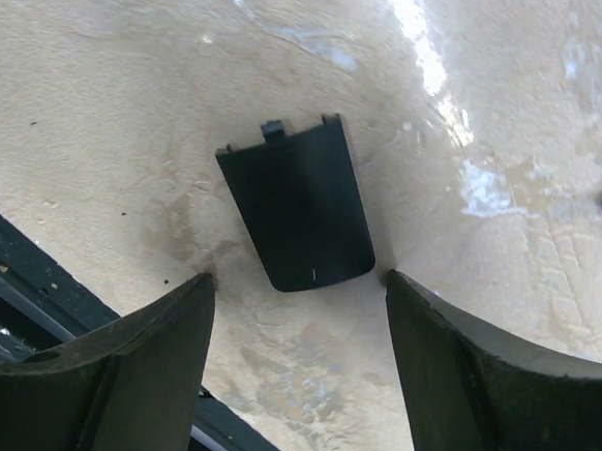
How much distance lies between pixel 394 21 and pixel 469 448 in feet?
0.327

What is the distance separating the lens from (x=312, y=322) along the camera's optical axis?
0.529 feet

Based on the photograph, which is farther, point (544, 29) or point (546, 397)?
point (544, 29)

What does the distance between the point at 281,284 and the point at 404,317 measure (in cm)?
4.9

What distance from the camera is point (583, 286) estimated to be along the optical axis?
15.1 cm

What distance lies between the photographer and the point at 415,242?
0.141m

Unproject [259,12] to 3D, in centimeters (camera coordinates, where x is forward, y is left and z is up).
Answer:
(10.5, 1.1, 5.5)

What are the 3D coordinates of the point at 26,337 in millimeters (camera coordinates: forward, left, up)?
(164, 113, -46)

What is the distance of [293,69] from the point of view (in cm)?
11.2

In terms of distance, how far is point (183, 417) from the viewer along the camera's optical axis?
11.0 cm

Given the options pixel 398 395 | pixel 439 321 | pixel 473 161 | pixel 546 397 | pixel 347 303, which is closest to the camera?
pixel 546 397

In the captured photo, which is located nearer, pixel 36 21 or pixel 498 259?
pixel 36 21

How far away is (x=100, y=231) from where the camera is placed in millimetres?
139

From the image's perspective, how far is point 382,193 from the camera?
0.131m

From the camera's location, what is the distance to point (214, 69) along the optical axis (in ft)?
0.367

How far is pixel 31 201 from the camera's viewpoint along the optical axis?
0.436 ft

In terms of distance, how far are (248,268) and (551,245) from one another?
108 mm

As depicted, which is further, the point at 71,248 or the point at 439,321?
the point at 71,248

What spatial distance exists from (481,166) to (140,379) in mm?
111

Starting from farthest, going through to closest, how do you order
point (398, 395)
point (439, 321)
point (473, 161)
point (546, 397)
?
point (398, 395), point (473, 161), point (439, 321), point (546, 397)

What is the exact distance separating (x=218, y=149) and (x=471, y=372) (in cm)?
9.0

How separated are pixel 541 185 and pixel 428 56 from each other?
58mm

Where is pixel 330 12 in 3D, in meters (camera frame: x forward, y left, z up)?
(0.105, -0.008, 0.055)
